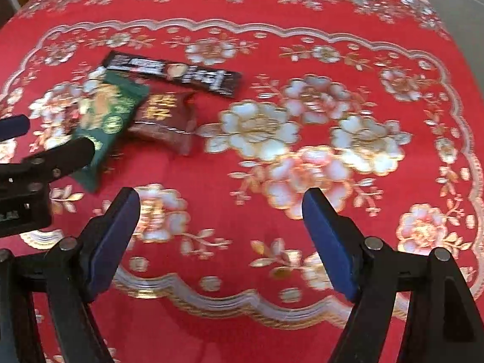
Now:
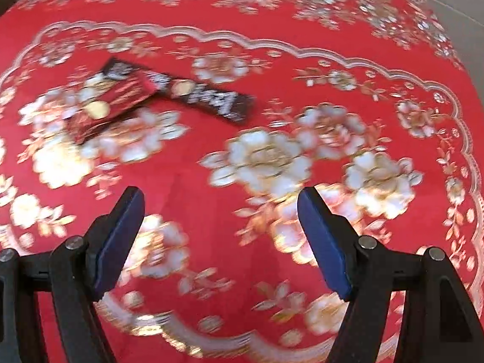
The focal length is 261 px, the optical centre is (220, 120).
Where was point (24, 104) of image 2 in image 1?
[33, 100]
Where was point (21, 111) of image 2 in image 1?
[30, 107]
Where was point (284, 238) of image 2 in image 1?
[277, 197]
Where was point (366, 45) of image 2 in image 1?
[349, 22]
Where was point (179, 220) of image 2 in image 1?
[177, 187]
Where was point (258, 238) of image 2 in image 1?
[252, 198]
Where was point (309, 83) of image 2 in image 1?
[294, 58]
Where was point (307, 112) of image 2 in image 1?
[293, 84]
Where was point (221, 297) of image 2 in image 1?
[220, 256]
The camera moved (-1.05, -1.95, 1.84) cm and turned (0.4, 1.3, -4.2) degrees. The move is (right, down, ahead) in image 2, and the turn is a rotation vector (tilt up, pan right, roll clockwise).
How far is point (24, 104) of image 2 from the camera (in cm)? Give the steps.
Same point in image 1: (33, 100)
Lens distortion: too large to triangulate
Depth ~ 22.0 cm
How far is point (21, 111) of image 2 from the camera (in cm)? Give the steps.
Same point in image 1: (30, 107)
Lens distortion: too large to triangulate
Depth ~ 21.5 cm
